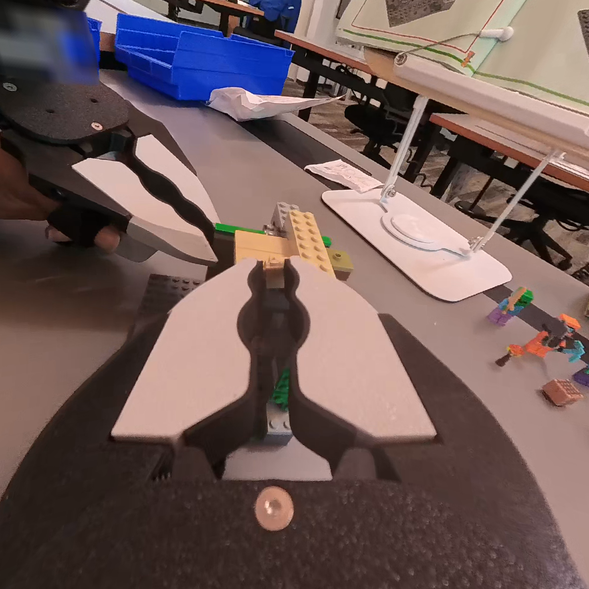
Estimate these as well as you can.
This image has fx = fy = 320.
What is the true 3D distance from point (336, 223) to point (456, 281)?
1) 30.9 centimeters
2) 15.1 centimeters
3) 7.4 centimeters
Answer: 2
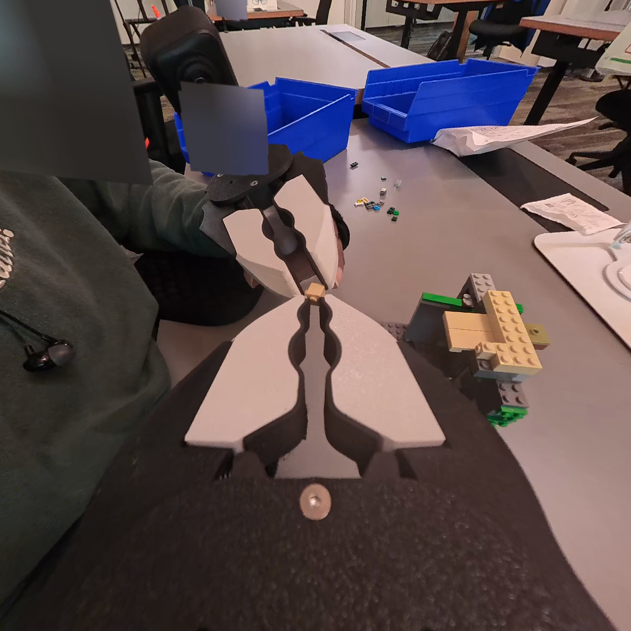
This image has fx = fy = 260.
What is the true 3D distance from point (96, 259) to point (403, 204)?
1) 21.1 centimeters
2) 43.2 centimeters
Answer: 2
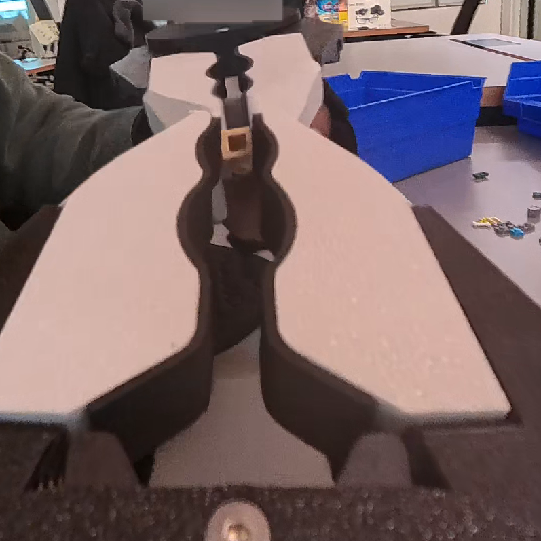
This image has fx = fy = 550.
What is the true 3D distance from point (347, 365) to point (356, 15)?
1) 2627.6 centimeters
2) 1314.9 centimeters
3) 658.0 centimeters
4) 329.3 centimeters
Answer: 4
